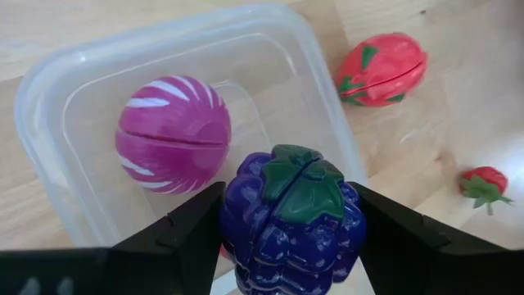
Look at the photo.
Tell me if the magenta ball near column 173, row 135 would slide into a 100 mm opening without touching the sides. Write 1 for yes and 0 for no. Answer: 1
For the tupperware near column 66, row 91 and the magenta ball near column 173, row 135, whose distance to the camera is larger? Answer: Of the tupperware near column 66, row 91 and the magenta ball near column 173, row 135, the one farther from the camera is the tupperware.
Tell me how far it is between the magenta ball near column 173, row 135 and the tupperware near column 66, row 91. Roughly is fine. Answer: The vector from the magenta ball near column 173, row 135 to the tupperware near column 66, row 91 has a length of 0.07 m.
